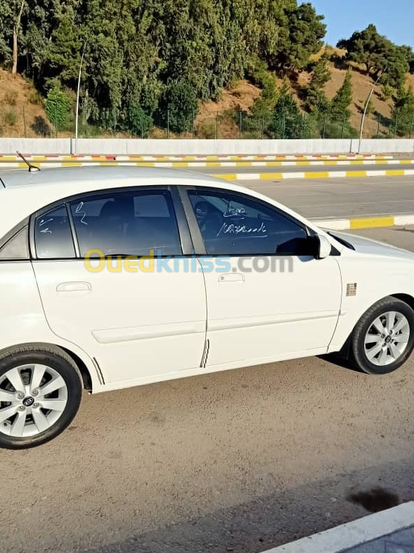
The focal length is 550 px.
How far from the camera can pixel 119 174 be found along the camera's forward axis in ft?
11.8

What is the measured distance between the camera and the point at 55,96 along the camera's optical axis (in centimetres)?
4298

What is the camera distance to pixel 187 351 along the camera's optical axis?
3546 millimetres

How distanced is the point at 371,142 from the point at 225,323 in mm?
51193

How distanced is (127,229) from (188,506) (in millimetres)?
1648

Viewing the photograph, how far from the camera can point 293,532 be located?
105 inches

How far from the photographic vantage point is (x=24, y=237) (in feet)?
10.3

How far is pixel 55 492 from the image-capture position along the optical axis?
2907 mm

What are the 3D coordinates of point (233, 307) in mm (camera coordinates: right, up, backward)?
(169, -199, -3595)

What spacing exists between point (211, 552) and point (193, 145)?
40.0 meters

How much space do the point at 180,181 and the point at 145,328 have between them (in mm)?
1000

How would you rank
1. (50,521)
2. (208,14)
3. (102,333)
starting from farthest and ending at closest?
1. (208,14)
2. (102,333)
3. (50,521)

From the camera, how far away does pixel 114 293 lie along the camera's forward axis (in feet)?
10.7

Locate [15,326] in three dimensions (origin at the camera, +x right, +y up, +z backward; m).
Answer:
(-1.07, -0.28, -3.04)

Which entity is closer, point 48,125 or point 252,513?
point 252,513

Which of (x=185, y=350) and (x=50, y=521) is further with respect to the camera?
(x=185, y=350)

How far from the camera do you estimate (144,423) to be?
3597 mm

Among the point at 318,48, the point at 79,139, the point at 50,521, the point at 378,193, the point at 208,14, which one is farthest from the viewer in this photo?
the point at 318,48

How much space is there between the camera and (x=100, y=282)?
10.6 feet

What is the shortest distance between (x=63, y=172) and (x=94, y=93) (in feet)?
152

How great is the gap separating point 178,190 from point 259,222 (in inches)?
25.9

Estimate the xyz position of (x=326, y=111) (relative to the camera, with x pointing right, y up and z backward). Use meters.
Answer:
(12.49, 17.26, -57.10)
